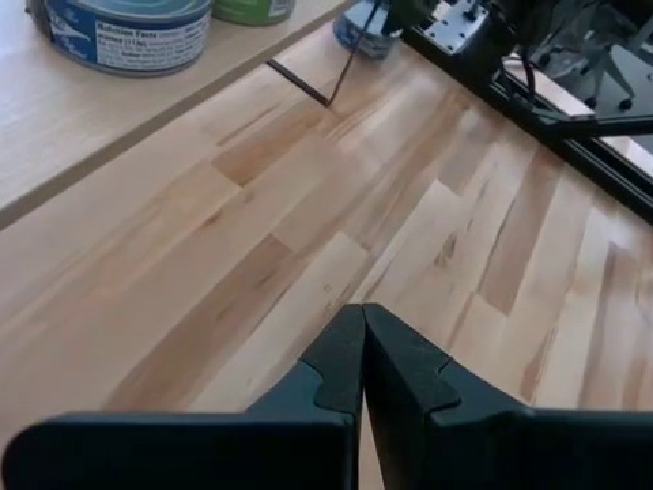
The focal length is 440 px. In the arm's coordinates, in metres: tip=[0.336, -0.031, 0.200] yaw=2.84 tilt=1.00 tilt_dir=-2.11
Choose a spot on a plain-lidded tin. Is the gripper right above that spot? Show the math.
Plain-lidded tin: pixel (136, 38)
Going straight down, the gripper lands at: (224, 460)
Offset right in the picture ≈ -0.088 m
Offset up in the picture ≈ 0.144 m
Picture right, in the arm's axes = (cos(yaw), sin(yaw)) = (cos(2.84), sin(2.84)) = (-0.955, 0.297)
Picture up, in the arm's axes = (-sin(yaw), cos(yaw)) = (-0.297, -0.955)
Move = offset right · picture right + offset up · picture up = -0.088 · (-0.955, 0.297) + 0.144 · (-0.297, -0.955) = (0.041, -0.164) m
Target = tip + move = (0.336, -0.031) + (0.041, -0.164) = (0.377, -0.195) m
Distance to move = √(0.041² + (-0.164)²) = 0.169 m
Lined up (within 0.02 m)? 0.169 ≥ 0.02, so no
